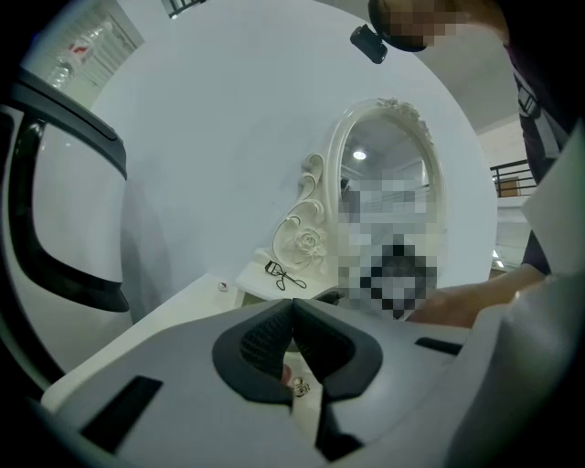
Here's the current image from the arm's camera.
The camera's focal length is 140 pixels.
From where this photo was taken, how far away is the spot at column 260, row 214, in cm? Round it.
37 cm
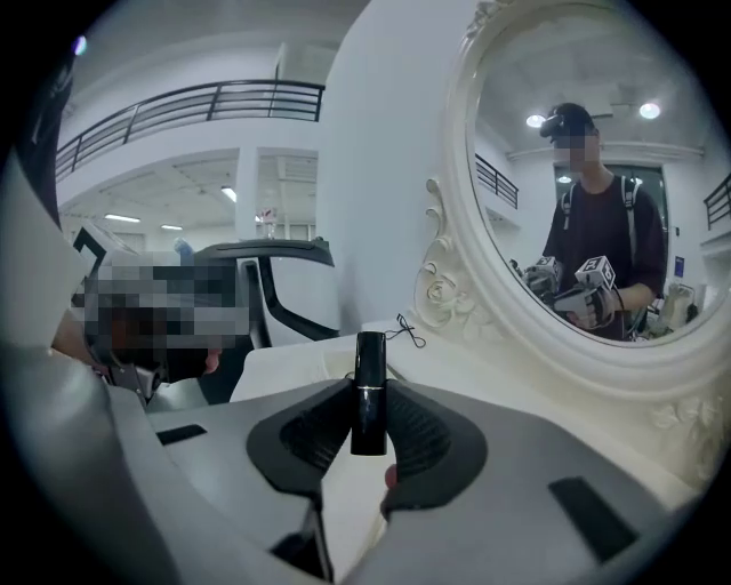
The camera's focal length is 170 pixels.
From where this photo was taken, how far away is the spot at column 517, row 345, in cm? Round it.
20 cm
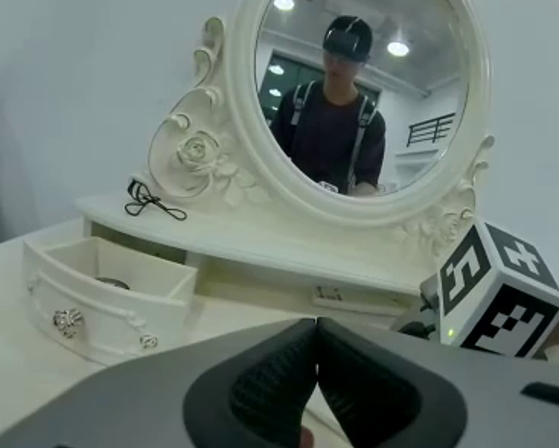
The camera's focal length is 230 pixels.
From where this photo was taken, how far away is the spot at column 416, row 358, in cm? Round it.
6 cm
